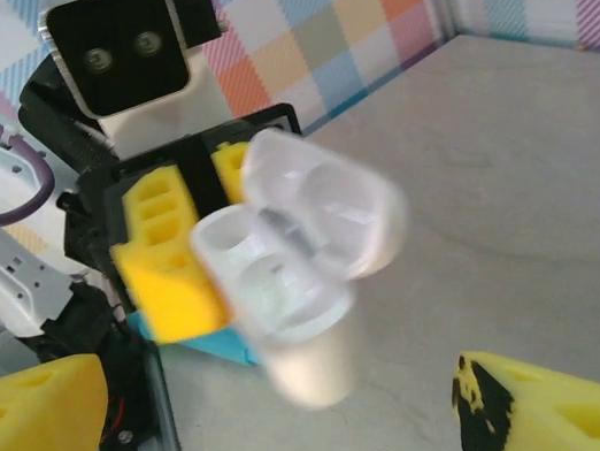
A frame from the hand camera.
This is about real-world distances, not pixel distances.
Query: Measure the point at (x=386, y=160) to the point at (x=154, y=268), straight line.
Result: Estimated: 0.568 metres.
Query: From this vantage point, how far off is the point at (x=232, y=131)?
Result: 0.171 metres from the camera.
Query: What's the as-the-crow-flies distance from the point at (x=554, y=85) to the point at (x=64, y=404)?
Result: approx 0.695 metres
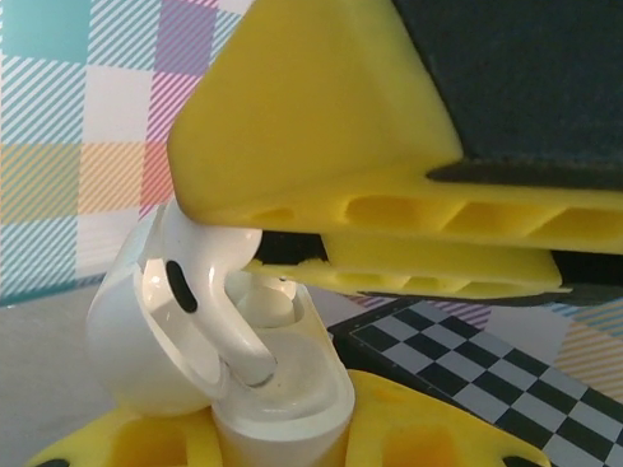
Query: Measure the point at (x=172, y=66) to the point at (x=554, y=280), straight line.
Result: Estimated: 0.605 metres.
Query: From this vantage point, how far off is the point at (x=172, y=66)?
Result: 0.609 metres from the camera.
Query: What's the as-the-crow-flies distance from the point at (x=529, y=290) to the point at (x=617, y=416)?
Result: approx 0.509 metres
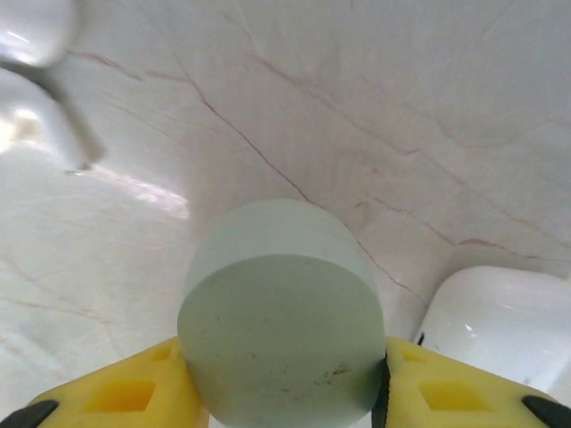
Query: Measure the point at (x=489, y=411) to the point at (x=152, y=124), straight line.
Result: Estimated: 0.095 metres.
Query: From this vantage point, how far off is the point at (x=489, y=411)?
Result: 0.060 metres from the camera.
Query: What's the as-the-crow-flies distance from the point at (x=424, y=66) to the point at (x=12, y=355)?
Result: approx 0.164 metres
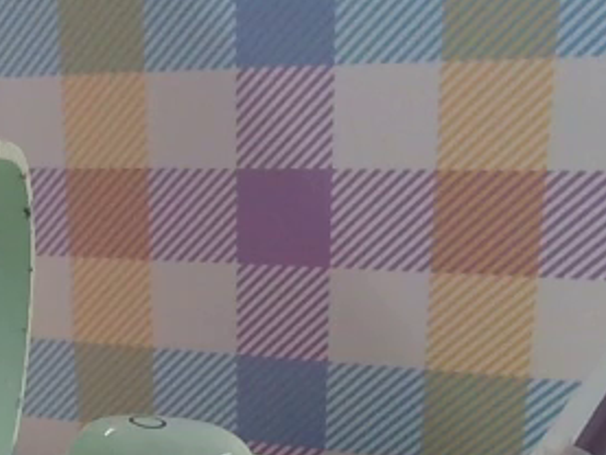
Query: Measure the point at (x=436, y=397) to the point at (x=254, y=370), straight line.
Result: Estimated: 0.169 metres.
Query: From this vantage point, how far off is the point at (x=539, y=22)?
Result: 0.731 metres from the camera.
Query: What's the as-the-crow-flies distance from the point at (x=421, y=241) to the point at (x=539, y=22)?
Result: approx 0.194 metres
